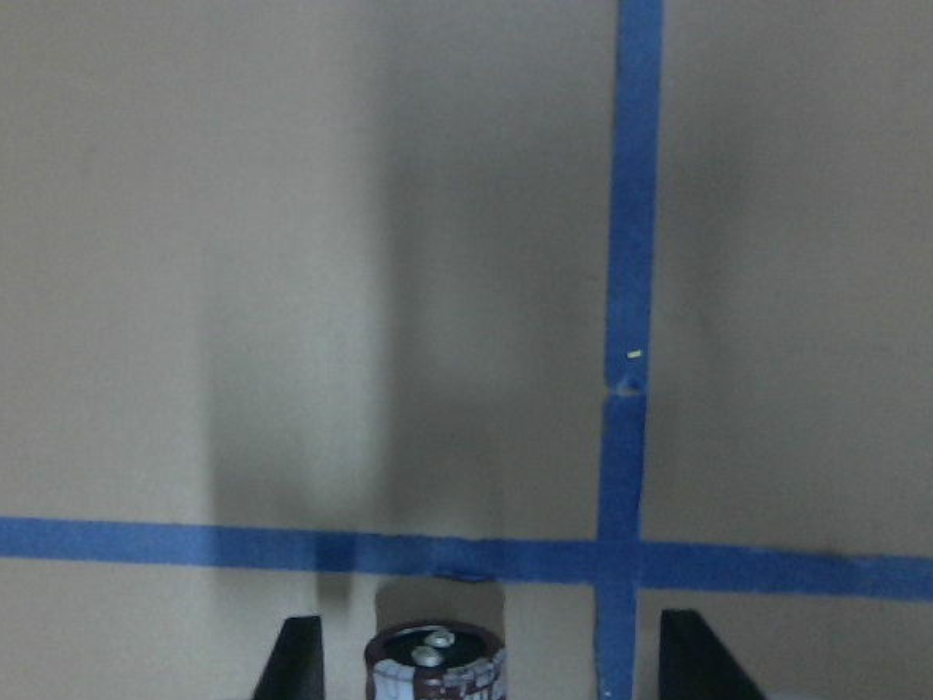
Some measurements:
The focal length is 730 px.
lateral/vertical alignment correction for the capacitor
That's 12 millimetres to the left and 2 millimetres down.

